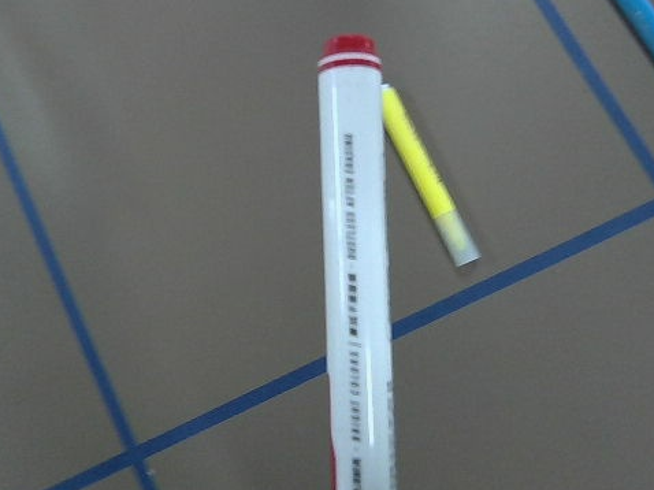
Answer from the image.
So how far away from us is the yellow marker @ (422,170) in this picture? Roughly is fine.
I'd say 418 mm.

